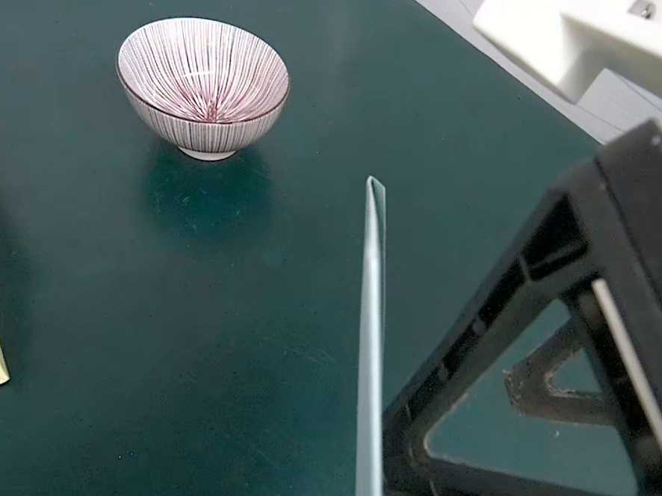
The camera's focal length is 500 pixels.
Query: Grasp planning: width of the bowl, in meters?
Result: 0.112 m.
